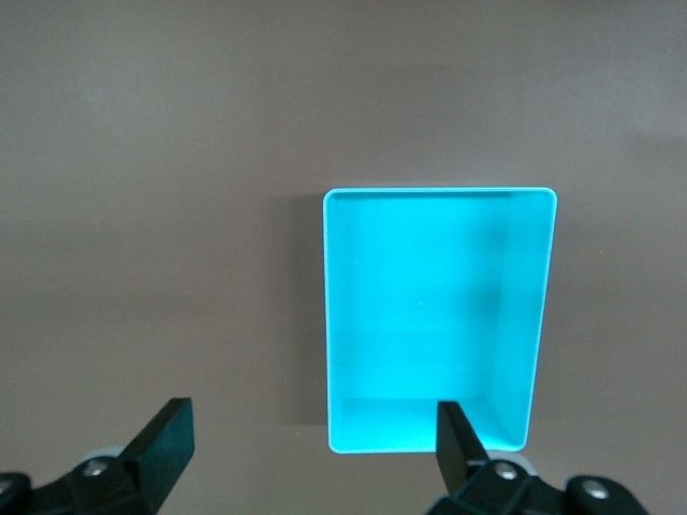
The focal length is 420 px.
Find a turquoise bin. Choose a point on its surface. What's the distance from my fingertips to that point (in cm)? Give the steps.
Where the fingertips would meet: pixel (318, 410), depth ≈ 16.4 cm
Turquoise bin: pixel (429, 209), depth ≈ 52.8 cm
Forward = object depth - fingertip depth = 52.8 - 16.4 = 36.4 cm
Right of the fingertips ≈ 11.7 cm
Down from the fingertips ≈ -12.3 cm
Straight-line distance = √(forward² + right² + down²) = √(36.4² + 11.7² + (-12.3)²) = 40.2 cm
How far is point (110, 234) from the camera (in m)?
0.536
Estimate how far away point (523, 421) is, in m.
0.496
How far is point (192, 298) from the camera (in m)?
0.557
